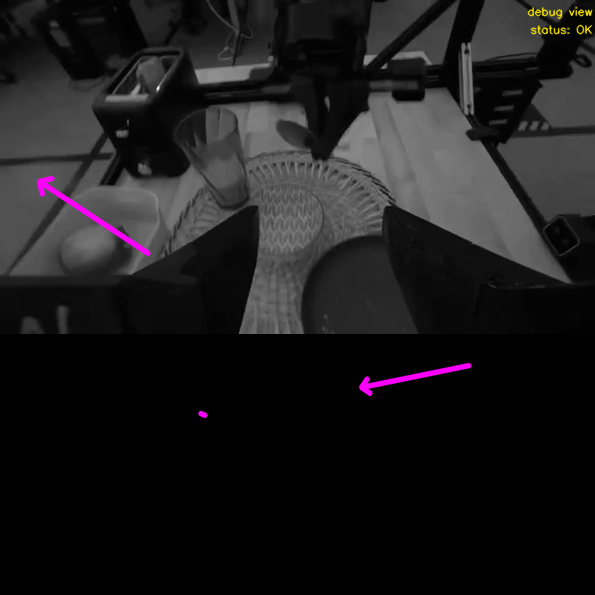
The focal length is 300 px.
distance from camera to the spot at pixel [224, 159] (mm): 435
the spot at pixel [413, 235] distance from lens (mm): 84
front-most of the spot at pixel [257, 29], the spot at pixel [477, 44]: spot at pixel [477, 44]
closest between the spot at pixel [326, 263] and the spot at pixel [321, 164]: spot at pixel [326, 263]
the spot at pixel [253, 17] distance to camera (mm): 3329
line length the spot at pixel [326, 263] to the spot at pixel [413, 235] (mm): 357
